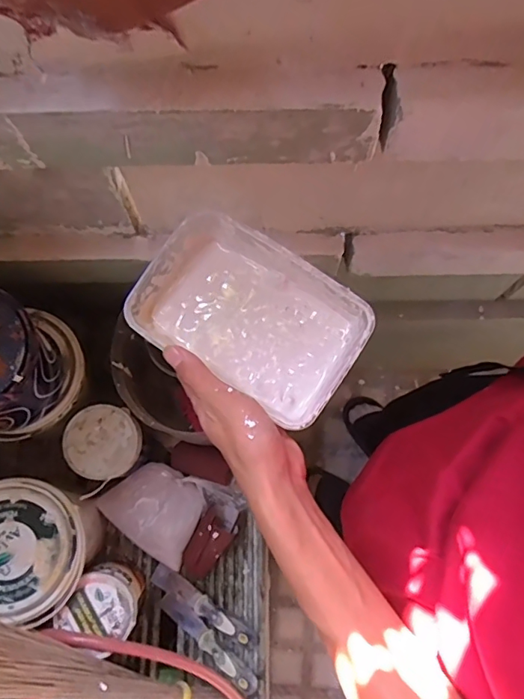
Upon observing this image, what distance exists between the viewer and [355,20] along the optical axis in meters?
0.40

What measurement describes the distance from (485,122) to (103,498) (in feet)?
2.50

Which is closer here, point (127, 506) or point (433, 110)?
point (433, 110)

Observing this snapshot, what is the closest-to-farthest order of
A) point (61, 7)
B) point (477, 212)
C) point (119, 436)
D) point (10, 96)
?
point (61, 7)
point (10, 96)
point (477, 212)
point (119, 436)

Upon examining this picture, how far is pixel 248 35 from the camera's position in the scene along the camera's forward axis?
40.9 centimetres

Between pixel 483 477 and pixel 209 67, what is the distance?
402 mm

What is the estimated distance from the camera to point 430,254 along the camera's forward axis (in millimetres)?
712

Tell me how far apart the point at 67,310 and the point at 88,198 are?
412 mm

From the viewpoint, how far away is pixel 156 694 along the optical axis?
0.71 metres

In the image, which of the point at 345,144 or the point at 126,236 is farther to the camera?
the point at 126,236

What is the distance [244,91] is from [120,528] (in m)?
0.68

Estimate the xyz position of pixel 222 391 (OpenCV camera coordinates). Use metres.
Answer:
(-0.028, 0.030, 0.353)

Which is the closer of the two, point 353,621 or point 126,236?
point 353,621

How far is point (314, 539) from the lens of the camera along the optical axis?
1.088 feet

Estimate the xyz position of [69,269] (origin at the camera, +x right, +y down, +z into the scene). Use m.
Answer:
(-0.280, -0.117, 0.730)

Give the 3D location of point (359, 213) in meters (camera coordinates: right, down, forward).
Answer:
(0.130, -0.181, 0.669)

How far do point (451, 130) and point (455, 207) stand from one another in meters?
0.20

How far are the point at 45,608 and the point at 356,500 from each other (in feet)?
1.55

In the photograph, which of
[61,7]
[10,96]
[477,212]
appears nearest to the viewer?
[61,7]

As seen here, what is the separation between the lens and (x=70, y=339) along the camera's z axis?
74.0 centimetres

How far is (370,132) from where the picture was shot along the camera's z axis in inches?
18.01

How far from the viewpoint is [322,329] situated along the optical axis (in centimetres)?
41.1

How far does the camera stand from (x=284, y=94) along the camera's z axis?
45.5 centimetres
